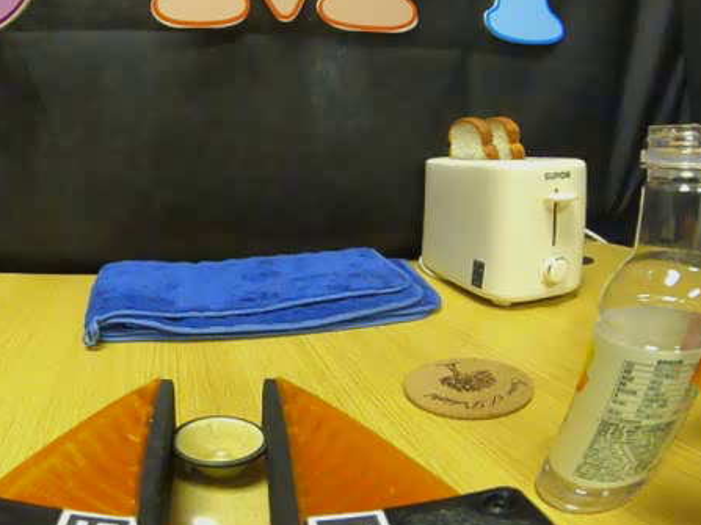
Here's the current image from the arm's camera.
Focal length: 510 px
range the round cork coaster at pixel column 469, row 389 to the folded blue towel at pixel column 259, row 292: 26.5 cm.
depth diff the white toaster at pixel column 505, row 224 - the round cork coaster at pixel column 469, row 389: 14.1 cm.
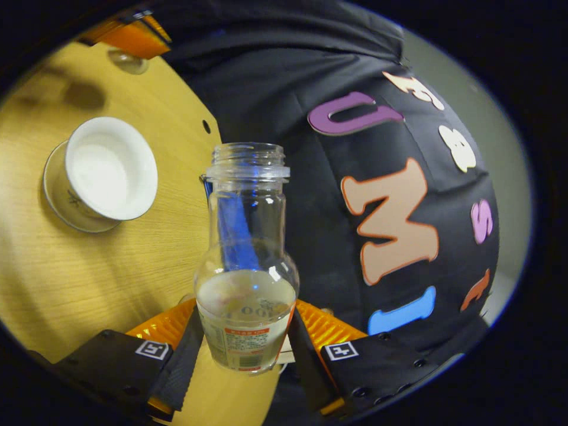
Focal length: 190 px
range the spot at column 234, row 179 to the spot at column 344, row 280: 57.9 cm.
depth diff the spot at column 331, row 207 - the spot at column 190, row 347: 51.3 cm.
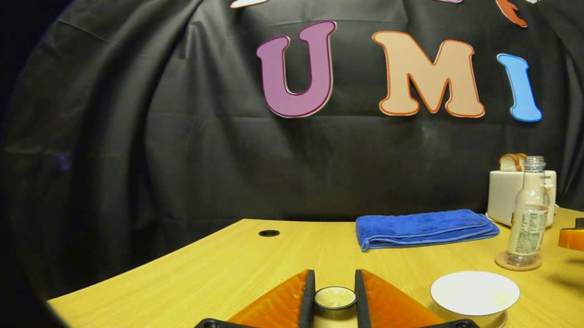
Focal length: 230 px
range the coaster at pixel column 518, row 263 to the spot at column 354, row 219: 49.1 cm.
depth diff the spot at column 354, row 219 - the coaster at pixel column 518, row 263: 46.9 cm.
